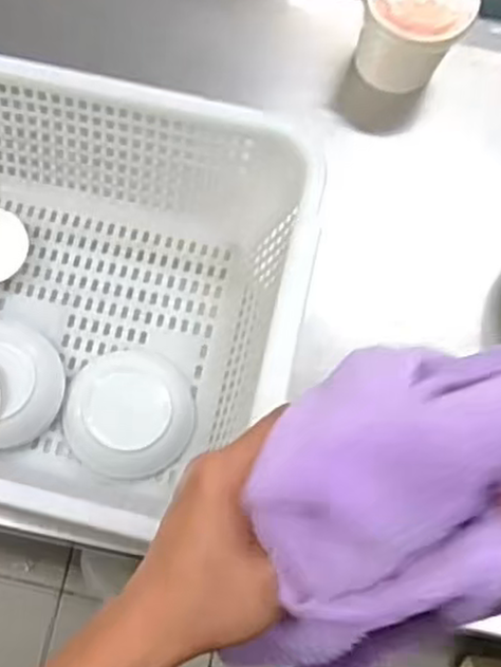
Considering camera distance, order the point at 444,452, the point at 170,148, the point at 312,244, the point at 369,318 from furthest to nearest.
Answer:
the point at 369,318 → the point at 170,148 → the point at 312,244 → the point at 444,452

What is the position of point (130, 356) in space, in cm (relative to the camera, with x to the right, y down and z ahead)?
(-10.8, 2.2, 65.9)

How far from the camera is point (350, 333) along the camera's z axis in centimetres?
70.5

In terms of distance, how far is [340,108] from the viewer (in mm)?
807

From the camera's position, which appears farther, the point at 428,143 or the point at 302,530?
the point at 428,143

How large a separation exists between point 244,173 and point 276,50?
217 millimetres

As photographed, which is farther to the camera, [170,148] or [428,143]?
[428,143]

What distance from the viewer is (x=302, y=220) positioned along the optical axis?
595mm

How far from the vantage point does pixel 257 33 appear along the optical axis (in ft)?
2.662

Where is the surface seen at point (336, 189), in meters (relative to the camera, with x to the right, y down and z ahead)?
(0.081, -0.141, 0.805)

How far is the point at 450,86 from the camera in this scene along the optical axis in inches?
32.10

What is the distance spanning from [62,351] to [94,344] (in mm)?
29

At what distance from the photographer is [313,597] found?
1.012 feet

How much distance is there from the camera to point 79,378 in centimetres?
63.5

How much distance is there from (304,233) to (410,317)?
0.186 meters

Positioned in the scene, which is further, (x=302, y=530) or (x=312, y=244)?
(x=312, y=244)

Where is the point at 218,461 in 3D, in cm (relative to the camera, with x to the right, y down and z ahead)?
(-1.6, 6.0, 34.4)

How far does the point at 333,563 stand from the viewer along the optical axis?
0.999 ft

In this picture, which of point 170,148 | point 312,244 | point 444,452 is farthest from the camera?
point 170,148

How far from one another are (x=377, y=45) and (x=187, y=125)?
0.241 metres

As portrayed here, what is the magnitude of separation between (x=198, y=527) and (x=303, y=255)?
0.292m

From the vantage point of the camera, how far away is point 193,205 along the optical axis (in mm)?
694

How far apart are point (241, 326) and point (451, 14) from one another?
331 millimetres
